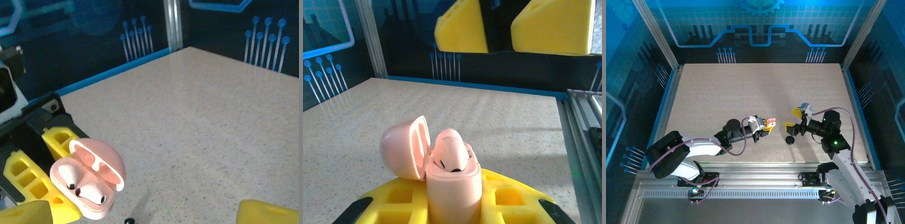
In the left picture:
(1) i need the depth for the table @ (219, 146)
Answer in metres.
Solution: 0.449 metres.
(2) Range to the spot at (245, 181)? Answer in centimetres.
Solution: 37.4 centimetres.
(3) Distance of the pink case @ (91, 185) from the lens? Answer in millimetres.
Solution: 147 millimetres.
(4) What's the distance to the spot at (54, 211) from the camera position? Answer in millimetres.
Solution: 149 millimetres.
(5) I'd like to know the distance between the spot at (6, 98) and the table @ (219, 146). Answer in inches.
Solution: 14.8 inches.
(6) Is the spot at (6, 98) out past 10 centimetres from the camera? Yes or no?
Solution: Yes.
